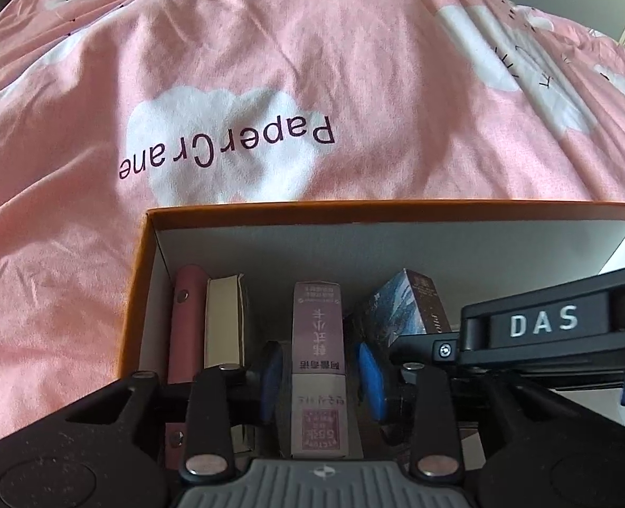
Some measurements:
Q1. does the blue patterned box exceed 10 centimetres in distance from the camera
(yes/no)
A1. yes

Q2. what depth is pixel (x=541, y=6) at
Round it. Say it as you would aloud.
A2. one hundred fifty-three centimetres

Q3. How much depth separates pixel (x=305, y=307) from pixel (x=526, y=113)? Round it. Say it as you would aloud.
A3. fourteen centimetres

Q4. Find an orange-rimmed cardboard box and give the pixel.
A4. (x=395, y=209)

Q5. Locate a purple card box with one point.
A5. (x=318, y=327)

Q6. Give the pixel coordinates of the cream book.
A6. (x=225, y=320)

